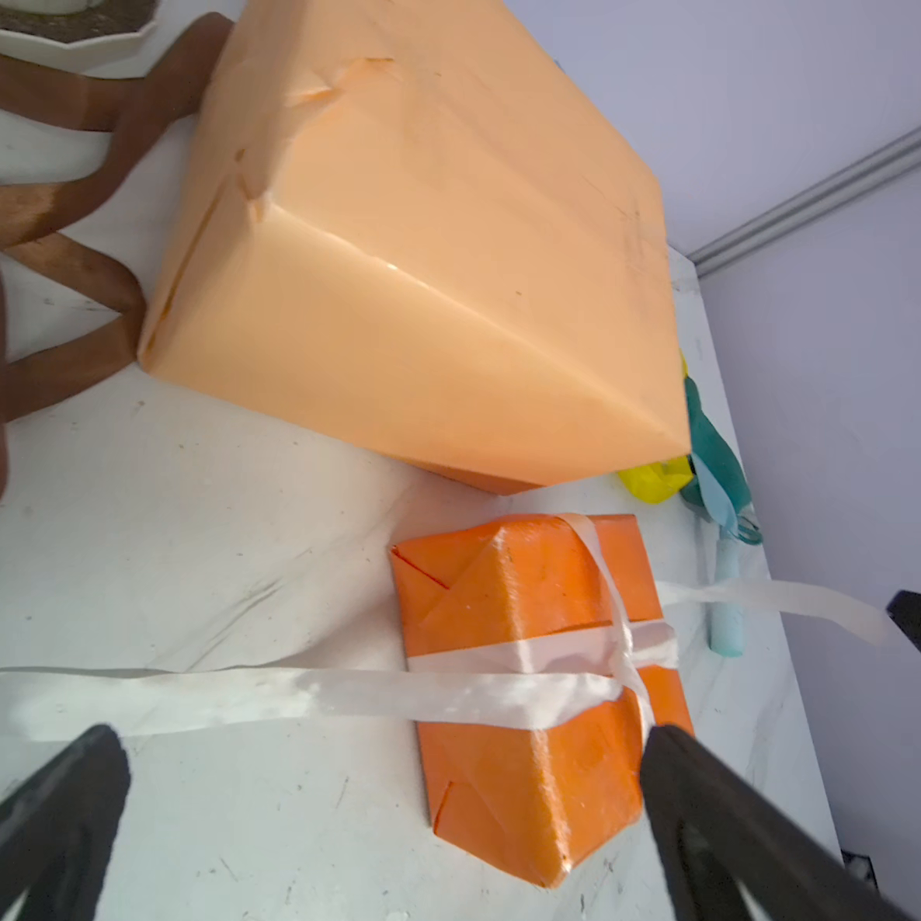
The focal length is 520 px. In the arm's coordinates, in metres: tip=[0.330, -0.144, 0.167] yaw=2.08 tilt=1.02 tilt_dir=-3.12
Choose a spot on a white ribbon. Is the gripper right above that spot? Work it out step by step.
White ribbon: pixel (223, 694)
Spot straight below the gripper: (164, 717)
Gap right in the picture ≈ 0.023 m
Gap up in the picture ≈ 0.008 m
Picture right, in the arm's axes = (cos(yaw), sin(yaw)) = (cos(2.08), sin(2.08)) = (-0.487, 0.873)
Picture up, in the arm's axes = (-sin(yaw), cos(yaw)) = (-0.873, -0.487)
Move = gap right × picture right + gap up × picture up = 0.023 × (-0.487, 0.873) + 0.008 × (-0.873, -0.487) = (-0.018, 0.016) m
Target = tip + move = (0.330, -0.144) + (-0.018, 0.016) = (0.312, -0.128) m
Distance to move = √((-0.018)² + 0.016²) = 0.024 m
Lined up (within 0.02 m)? 0.024 ≥ 0.02, so no
